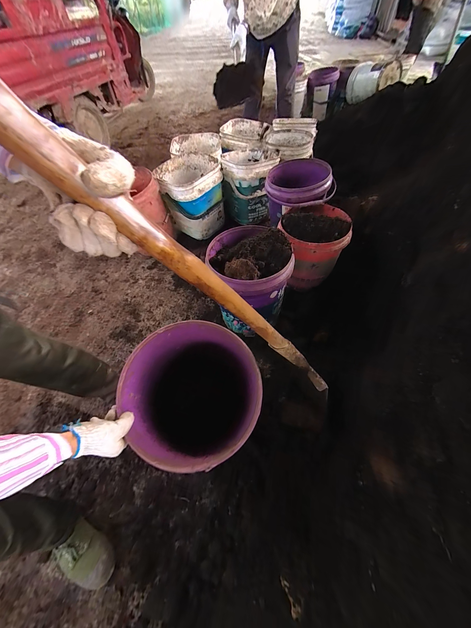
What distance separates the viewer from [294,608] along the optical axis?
0.45 meters

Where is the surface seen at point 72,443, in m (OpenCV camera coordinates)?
(-0.263, 0.209, 0.357)

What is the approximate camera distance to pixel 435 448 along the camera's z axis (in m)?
0.45

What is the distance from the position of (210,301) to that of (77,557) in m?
0.92

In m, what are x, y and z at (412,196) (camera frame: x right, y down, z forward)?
(0.873, -0.581, 1.089)

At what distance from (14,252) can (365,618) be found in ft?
7.01

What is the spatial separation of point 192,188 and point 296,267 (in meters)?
0.66

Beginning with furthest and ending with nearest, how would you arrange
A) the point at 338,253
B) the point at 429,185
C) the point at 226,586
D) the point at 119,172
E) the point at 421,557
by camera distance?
the point at 429,185
the point at 338,253
the point at 226,586
the point at 421,557
the point at 119,172

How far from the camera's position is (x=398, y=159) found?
151.6cm

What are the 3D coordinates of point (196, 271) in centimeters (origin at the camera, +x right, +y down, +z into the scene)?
(-5.5, -6.0, 31.2)

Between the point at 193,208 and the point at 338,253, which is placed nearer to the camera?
the point at 338,253

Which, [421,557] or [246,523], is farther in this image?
[246,523]

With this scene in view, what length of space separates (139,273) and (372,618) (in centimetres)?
140.3

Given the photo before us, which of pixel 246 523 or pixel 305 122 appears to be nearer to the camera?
pixel 246 523

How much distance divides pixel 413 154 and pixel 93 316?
2157 mm

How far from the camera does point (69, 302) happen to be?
3.778ft

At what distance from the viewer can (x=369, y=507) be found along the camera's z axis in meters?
0.48

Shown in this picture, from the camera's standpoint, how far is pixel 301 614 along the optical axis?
0.45m

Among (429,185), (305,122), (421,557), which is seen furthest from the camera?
(305,122)

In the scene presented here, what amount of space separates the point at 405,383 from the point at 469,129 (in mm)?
1541

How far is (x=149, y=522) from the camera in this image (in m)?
0.65

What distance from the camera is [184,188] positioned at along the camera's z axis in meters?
1.08

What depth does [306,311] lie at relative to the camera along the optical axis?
0.99 m
